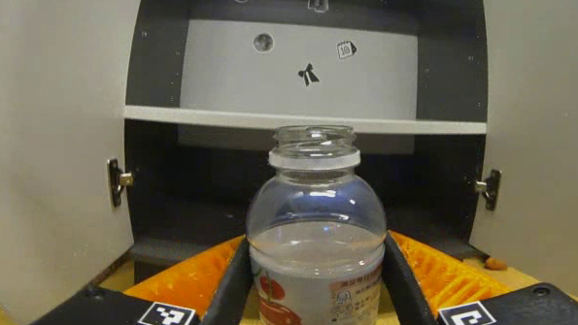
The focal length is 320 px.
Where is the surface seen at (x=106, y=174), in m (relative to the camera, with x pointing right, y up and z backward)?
(-0.186, -0.023, -0.281)

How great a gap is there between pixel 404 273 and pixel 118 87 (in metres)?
0.315

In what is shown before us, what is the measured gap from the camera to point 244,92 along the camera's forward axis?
575 millimetres

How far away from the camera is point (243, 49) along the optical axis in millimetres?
551

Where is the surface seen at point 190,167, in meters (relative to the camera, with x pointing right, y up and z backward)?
(-0.193, -0.017, -0.596)

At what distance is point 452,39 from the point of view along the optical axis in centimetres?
42.0

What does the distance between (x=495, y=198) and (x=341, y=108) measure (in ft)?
1.173

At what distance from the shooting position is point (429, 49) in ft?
1.666

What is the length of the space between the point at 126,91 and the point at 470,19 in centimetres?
47.9

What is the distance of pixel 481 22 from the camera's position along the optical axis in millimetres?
329

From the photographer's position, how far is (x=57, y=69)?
0.590 ft

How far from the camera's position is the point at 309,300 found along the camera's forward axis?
0.381 feet

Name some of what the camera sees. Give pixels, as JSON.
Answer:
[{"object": "clear uncapped bottle", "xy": [316, 274]}]

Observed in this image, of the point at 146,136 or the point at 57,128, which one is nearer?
the point at 57,128

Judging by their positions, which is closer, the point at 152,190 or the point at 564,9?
the point at 564,9

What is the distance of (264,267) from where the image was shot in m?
0.122

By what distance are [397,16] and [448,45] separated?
16.7 cm

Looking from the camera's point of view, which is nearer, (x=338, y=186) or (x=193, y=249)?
(x=338, y=186)
